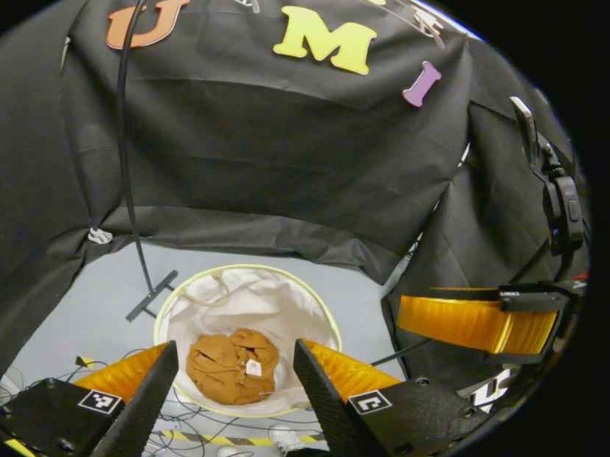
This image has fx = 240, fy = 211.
true distance the surface at (129, 396) to the surface at (178, 182) (millimeters): 847
the surface at (212, 212) camera range (millimeters): 872
depth of the surface at (421, 252) (millimeters): 1045
